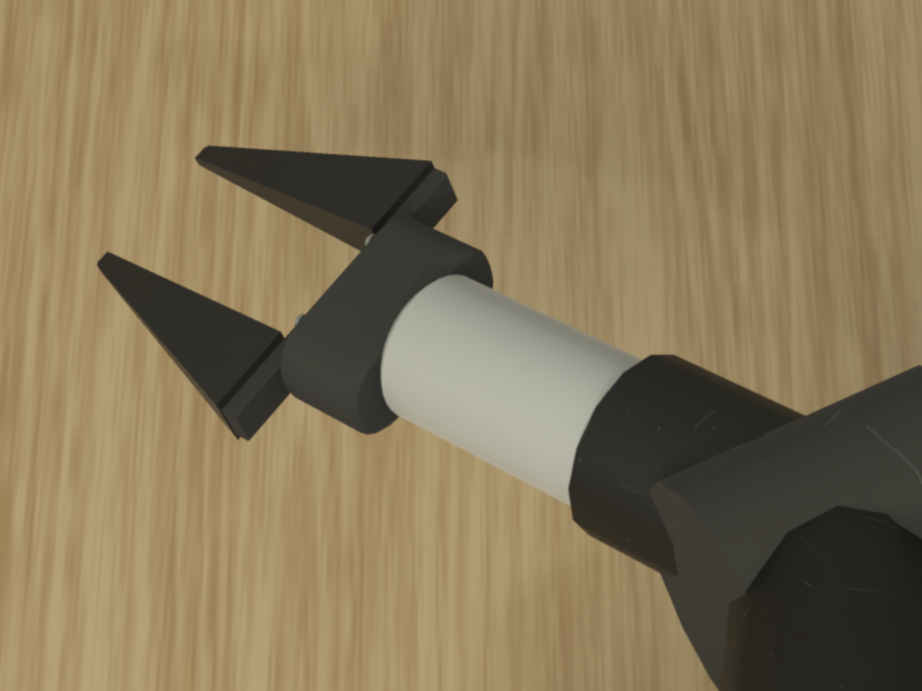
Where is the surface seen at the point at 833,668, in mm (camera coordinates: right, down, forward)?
(83, 72, 505)

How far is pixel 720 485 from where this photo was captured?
0.57m

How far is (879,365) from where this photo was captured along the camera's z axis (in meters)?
0.86

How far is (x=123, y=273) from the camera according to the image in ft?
2.38

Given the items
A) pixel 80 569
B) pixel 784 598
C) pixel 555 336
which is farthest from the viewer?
pixel 80 569

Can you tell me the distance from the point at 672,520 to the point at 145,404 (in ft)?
1.04

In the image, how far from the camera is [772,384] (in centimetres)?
86.0

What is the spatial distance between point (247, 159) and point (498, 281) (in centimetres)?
16.5

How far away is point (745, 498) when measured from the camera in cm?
56.8

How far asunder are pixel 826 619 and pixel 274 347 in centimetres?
22.3

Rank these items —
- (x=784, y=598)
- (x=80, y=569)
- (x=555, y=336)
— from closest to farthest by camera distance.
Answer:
(x=784, y=598), (x=555, y=336), (x=80, y=569)

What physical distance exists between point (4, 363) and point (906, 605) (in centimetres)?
43.2

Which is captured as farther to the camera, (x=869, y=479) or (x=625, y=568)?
(x=625, y=568)

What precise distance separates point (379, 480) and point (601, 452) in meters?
0.24

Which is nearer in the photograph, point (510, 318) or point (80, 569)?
point (510, 318)

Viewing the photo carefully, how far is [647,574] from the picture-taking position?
826mm

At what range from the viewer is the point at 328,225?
71.9 cm

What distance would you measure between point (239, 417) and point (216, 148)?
115mm

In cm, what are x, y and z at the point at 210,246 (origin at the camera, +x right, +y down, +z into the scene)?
(-9.7, -3.8, 88.3)

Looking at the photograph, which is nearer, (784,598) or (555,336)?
(784,598)

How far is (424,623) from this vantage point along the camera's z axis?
81.7 cm

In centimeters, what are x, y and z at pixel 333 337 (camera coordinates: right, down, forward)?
(-3.7, -0.2, 66.8)

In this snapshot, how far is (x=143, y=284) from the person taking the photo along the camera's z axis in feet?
2.36
